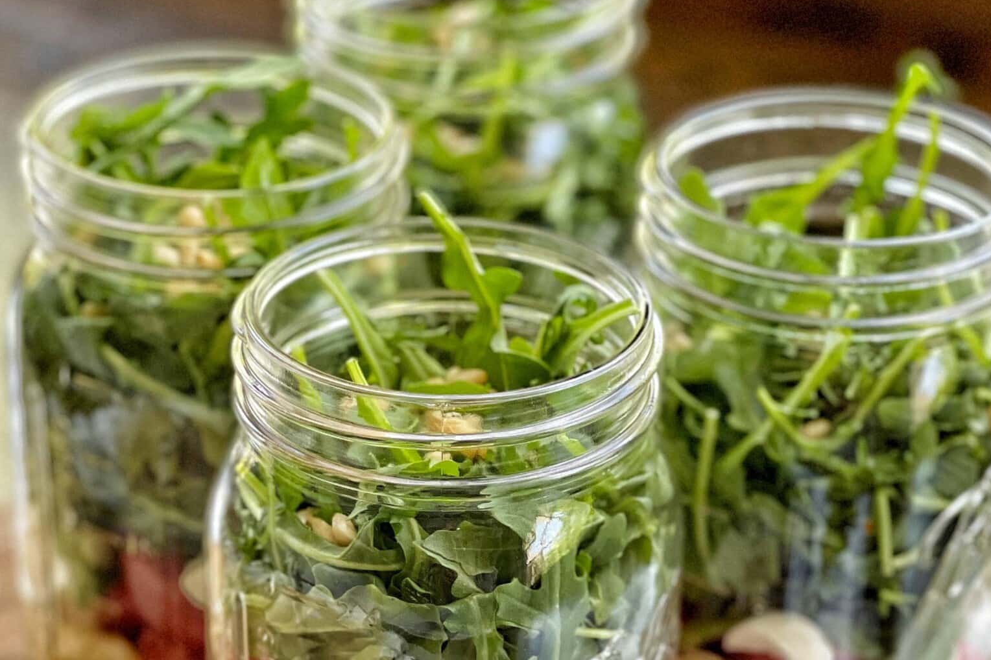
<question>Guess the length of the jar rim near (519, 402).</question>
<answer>87 mm</answer>
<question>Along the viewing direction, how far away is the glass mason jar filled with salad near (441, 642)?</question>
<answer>629 mm</answer>
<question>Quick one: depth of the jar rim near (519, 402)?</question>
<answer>627 mm</answer>
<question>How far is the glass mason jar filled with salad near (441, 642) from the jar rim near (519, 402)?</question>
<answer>48 mm</answer>
